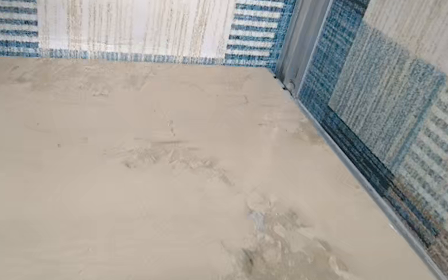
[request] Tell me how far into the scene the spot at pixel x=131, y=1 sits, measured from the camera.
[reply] 0.48 m
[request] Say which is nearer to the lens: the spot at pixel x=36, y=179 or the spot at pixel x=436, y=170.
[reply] the spot at pixel x=36, y=179
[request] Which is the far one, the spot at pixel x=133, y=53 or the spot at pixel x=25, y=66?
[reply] the spot at pixel x=133, y=53
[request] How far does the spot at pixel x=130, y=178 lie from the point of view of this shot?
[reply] 0.32 m
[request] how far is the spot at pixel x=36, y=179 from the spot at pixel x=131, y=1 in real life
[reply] 0.27 m
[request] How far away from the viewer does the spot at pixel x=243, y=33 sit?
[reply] 0.55 m
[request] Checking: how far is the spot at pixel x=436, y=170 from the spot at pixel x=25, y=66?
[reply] 0.43 m
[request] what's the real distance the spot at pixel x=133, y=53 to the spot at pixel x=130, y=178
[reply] 0.24 m
